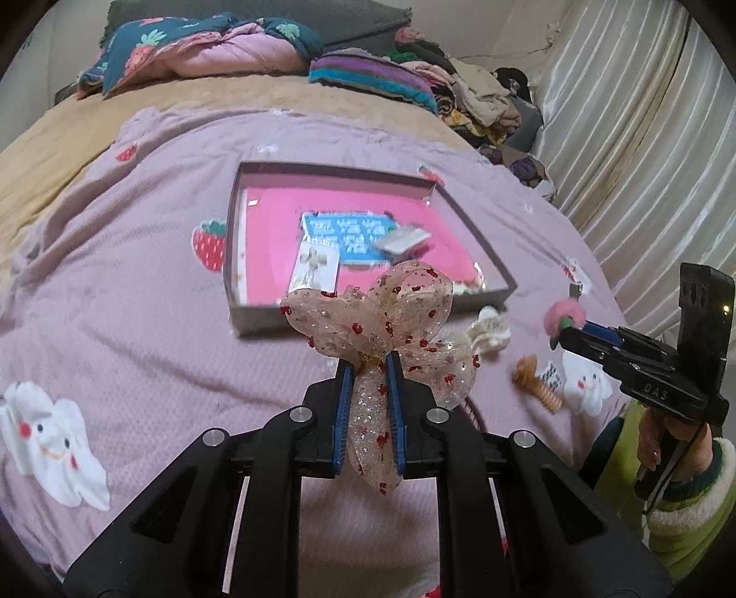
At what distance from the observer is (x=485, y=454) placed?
65 mm

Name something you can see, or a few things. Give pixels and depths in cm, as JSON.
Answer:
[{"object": "shallow box", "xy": [258, 318], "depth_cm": 19.4}, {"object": "bed", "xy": [137, 284], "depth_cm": 19.4}, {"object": "blue card", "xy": [349, 234], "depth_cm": 31.8}, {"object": "white earring card", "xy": [315, 268], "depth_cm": 25.4}, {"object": "sheer bow", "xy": [368, 313], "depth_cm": 13.4}, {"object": "small silvery packet", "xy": [402, 238], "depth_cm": 31.5}]

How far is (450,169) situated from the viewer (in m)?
0.571

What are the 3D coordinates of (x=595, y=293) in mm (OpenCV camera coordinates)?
(481, 1, 456)

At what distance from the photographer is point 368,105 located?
818 millimetres

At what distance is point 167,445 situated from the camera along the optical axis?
0.433 feet

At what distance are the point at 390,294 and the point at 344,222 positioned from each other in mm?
208

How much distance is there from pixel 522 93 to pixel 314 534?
2.457 m

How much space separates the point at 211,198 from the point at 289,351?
0.710 ft

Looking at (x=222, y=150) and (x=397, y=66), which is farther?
(x=397, y=66)

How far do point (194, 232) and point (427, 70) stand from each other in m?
1.687

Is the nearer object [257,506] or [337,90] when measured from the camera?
[257,506]

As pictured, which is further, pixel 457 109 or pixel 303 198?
pixel 457 109

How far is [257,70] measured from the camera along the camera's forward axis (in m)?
0.849

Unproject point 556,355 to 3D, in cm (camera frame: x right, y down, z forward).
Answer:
(24.5, 8.0, 30.1)

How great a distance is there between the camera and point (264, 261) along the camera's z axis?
26.1 centimetres

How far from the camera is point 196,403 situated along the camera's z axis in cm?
15.9

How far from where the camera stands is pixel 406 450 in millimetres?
65
